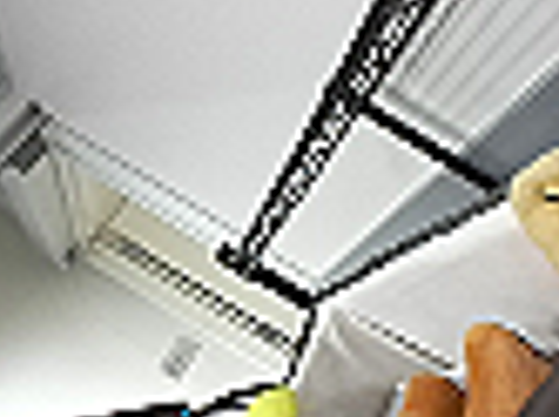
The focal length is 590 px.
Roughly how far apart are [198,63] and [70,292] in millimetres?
1956

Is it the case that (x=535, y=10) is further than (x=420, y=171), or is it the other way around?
(x=420, y=171)

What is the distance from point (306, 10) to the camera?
0.881 m

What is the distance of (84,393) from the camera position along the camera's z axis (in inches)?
105.52

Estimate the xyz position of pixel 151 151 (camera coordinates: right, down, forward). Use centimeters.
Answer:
(-32.2, -14.7, 157.3)

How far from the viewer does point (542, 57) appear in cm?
70.5

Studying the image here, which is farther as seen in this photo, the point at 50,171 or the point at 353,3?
the point at 50,171

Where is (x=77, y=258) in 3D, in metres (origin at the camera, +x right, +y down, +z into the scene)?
(-0.915, 0.234, 2.857)

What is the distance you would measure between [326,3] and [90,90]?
802mm

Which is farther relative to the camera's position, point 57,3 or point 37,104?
point 37,104

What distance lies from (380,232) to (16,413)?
207.1 cm

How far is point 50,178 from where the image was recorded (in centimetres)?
213.1

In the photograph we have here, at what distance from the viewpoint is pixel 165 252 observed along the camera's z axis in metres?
2.854

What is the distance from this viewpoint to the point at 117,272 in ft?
9.218

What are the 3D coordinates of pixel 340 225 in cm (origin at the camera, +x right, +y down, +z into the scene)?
(13.9, 3.8, 131.9)

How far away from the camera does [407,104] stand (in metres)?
0.912

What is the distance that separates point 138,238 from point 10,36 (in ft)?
4.884

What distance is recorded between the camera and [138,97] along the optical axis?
137.9cm

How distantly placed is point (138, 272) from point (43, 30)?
1613 mm

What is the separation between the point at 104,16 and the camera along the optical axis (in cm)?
118.7

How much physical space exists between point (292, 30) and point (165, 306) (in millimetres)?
2069

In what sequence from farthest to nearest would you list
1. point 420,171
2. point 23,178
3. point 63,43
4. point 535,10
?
point 23,178
point 63,43
point 420,171
point 535,10

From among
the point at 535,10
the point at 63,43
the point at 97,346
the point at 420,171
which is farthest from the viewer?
the point at 97,346
